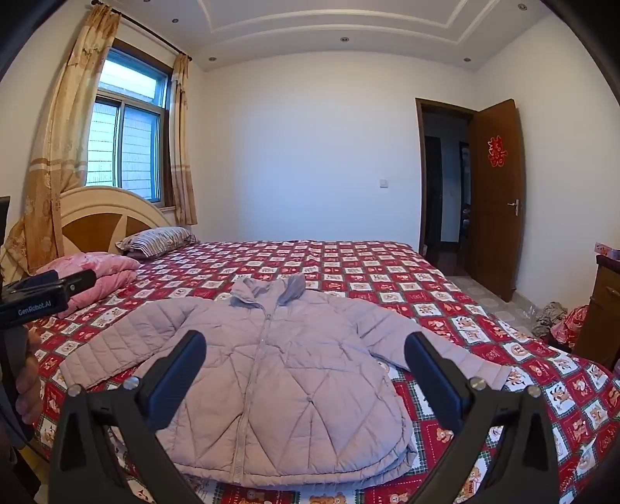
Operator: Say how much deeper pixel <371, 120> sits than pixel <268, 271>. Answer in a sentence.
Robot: My estimate is 1.0 meters.
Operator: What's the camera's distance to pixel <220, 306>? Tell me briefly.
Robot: Maybe 0.6 meters.
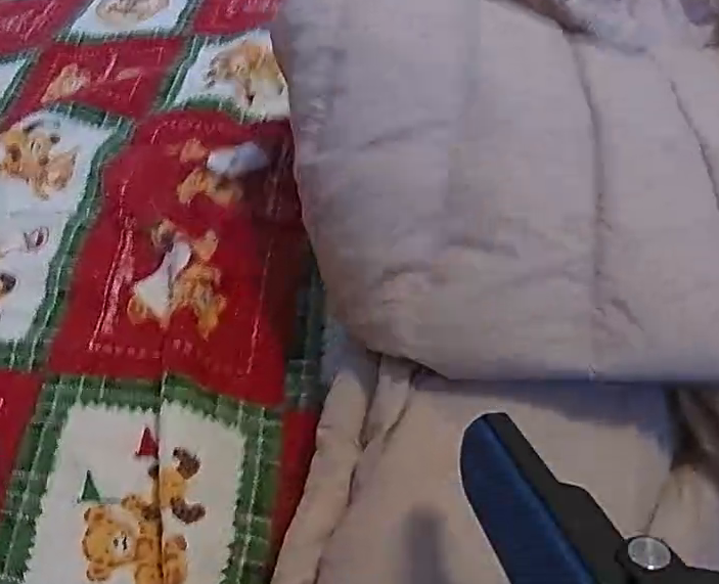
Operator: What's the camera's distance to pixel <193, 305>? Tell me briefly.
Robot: Maybe 0.2 meters.
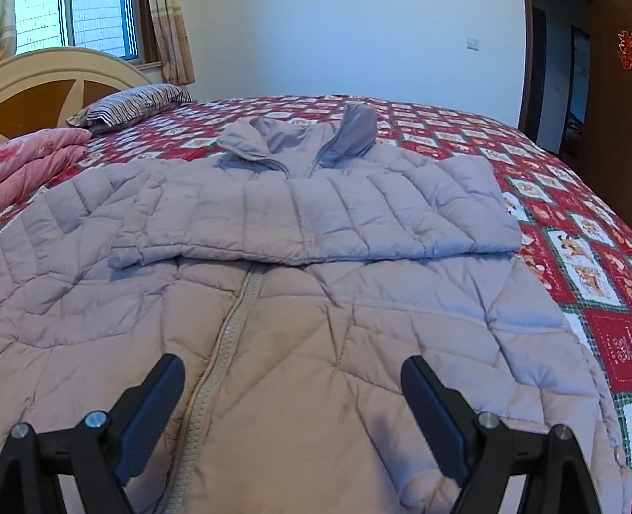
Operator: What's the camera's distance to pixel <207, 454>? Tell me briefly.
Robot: Maybe 0.1 meters.
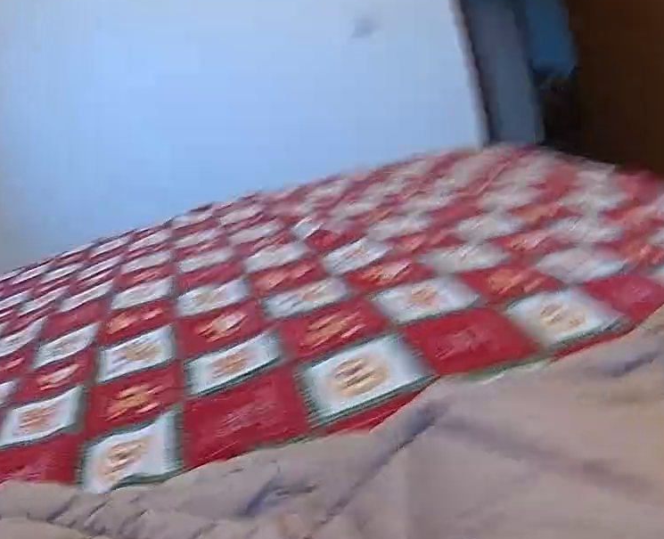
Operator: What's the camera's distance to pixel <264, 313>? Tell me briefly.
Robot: Maybe 0.6 meters.
